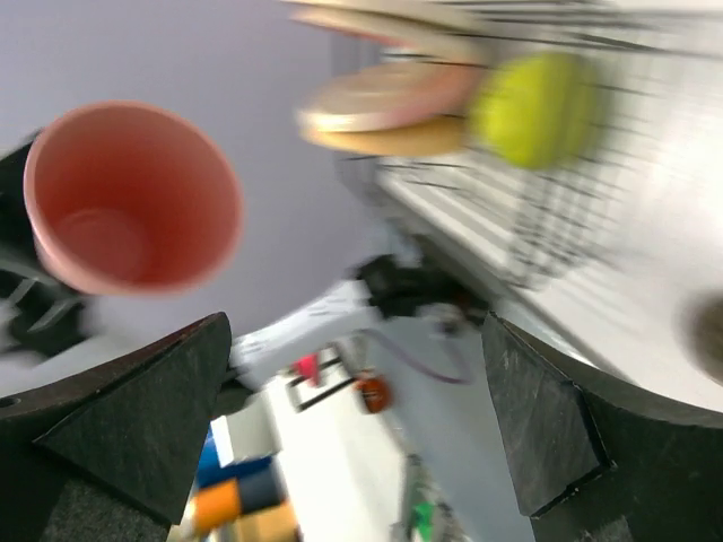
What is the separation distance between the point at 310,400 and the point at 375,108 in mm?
1621

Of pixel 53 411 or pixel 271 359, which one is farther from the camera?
pixel 271 359

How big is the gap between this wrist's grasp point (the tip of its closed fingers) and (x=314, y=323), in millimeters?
460

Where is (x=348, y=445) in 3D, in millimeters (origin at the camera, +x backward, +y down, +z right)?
(-1521, 607, -74)

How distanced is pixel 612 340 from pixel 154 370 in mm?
441

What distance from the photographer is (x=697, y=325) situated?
1.076 ft

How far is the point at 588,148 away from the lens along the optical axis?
1.348 ft

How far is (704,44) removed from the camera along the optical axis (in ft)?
1.011

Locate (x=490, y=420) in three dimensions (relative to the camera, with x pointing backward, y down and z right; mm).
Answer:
(-659, 226, 180)

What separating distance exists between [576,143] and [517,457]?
1.193 ft

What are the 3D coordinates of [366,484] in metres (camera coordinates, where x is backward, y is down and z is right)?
(-1.406, 0.688, -0.011)

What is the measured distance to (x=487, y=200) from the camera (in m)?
0.561

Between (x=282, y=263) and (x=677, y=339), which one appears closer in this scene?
(x=677, y=339)

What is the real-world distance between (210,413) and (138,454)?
4.1cm

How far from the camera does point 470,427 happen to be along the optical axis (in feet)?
2.358

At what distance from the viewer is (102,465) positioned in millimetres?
80

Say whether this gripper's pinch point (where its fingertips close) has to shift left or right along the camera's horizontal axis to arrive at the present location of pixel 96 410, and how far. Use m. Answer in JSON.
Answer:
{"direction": "left", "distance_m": 0.043}

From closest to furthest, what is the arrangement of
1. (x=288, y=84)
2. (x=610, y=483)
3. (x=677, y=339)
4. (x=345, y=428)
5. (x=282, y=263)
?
1. (x=610, y=483)
2. (x=677, y=339)
3. (x=288, y=84)
4. (x=282, y=263)
5. (x=345, y=428)

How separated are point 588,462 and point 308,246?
850mm

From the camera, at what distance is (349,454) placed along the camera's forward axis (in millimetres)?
1533

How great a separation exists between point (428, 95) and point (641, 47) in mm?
184

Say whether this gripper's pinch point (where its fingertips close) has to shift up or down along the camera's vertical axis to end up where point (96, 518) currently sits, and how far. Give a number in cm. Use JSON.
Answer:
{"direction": "down", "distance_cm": 2.7}

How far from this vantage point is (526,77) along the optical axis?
373mm

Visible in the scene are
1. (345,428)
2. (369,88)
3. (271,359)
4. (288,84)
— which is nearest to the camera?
(369,88)

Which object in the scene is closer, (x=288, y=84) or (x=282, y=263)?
(x=288, y=84)

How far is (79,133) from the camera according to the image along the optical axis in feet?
0.710

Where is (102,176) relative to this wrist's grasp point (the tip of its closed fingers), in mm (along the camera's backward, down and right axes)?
(-109, -73, -152)
